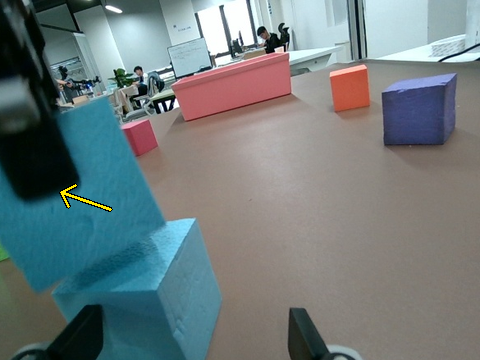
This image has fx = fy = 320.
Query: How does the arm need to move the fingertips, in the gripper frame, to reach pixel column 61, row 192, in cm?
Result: left by 5, up by 7, back by 3
